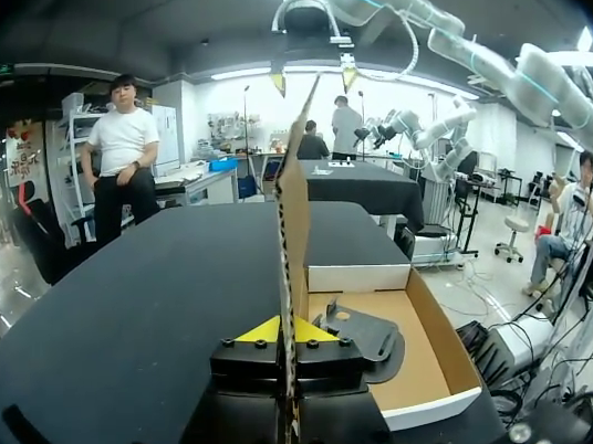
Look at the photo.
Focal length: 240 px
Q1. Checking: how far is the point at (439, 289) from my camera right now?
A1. 4.6 ft

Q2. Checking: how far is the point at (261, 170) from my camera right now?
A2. 14.6 ft

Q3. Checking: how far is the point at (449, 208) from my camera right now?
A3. 5.6 ft

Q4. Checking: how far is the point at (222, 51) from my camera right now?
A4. 11.5 ft

